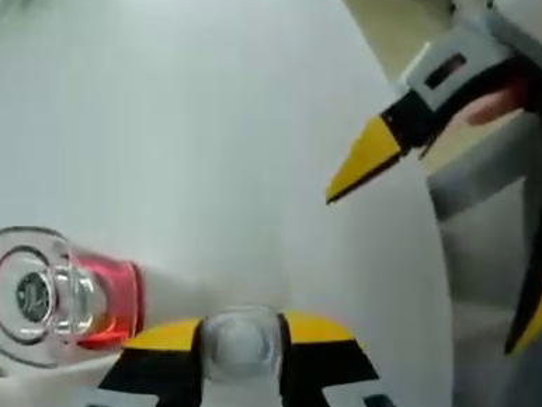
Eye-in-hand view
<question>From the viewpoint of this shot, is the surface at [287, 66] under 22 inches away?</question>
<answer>Yes.</answer>
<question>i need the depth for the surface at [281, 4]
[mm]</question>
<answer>337 millimetres.</answer>
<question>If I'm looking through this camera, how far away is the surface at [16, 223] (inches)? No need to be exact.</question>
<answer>9 inches.</answer>
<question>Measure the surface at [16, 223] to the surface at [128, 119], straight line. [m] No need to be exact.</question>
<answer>0.17 metres.</answer>
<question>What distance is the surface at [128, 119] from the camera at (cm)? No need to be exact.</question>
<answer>27 centimetres.</answer>
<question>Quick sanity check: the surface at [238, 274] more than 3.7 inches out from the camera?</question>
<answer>Yes.</answer>
